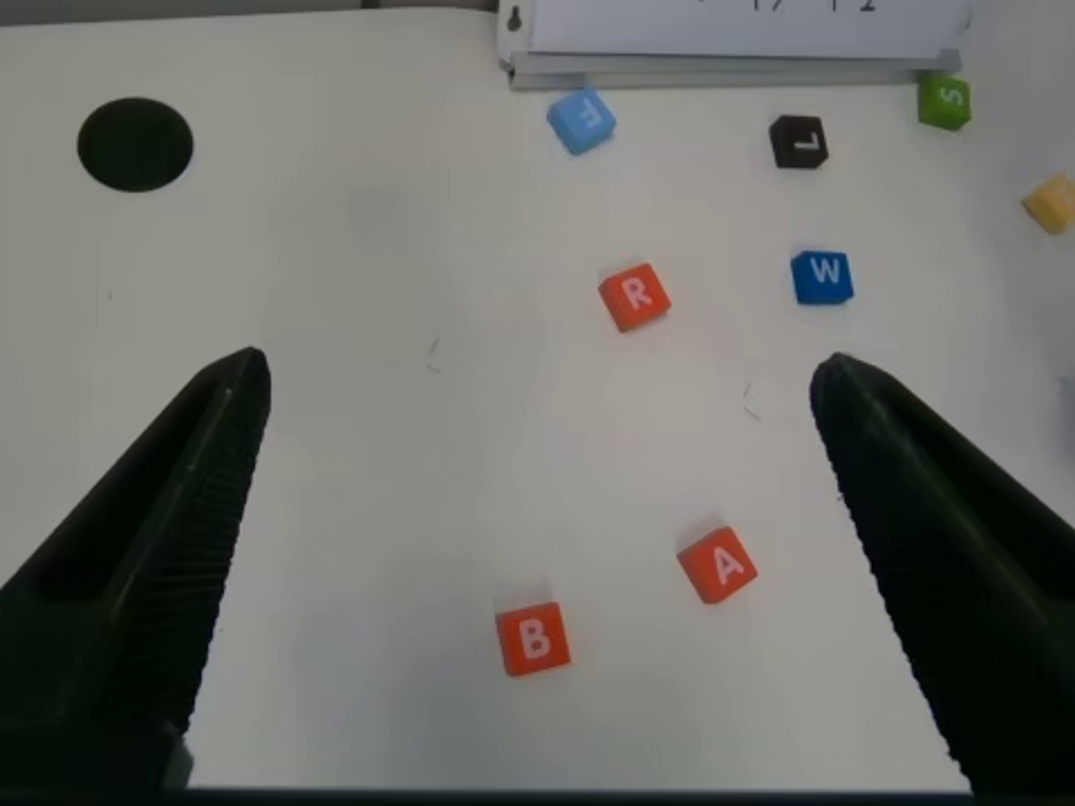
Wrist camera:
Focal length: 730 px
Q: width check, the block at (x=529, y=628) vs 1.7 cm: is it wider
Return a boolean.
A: True
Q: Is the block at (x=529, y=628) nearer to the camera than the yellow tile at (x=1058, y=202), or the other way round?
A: The block
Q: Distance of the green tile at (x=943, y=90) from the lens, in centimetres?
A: Around 49.4 cm
